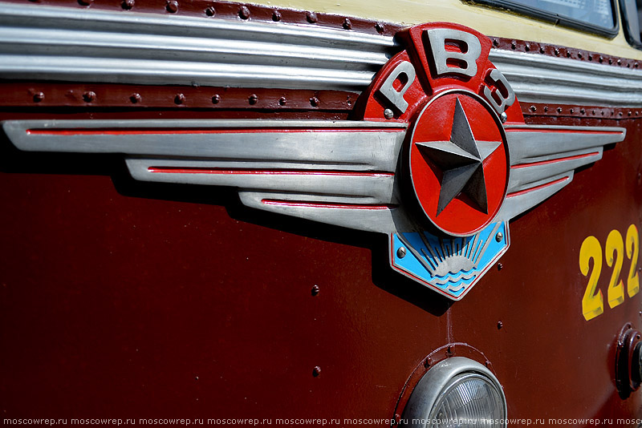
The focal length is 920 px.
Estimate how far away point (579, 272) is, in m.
1.99
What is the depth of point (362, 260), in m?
1.56
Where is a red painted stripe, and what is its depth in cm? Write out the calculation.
Position in the image: (193, 130)
Endpoints: (29, 133), (404, 130)
Size in the image = √((404 − 29)² + (133 − 130)²) = 375 px
True size ≈ 57.6 cm
Depth = focal length × true size ÷ size in the image = 920 × 57.6 ÷ 375 = 141.3 cm
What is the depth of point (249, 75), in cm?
140.0
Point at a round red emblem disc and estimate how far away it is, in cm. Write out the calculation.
Position in the image: (458, 163)
Endpoints: (455, 90), (463, 235)
Size in the image = √((463 − 455)² + (235 − 90)²) = 145 px
True size ≈ 25.2 cm
Depth = focal length × true size ÷ size in the image = 920 × 25.2 ÷ 145 = 159.9 cm
